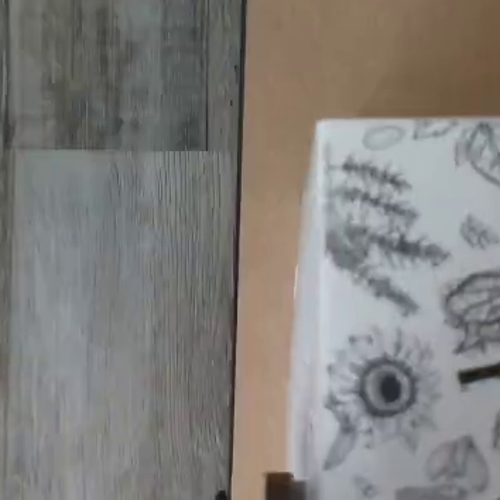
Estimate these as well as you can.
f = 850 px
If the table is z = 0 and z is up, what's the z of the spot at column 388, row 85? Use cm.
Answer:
0.0
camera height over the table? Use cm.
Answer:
29.4
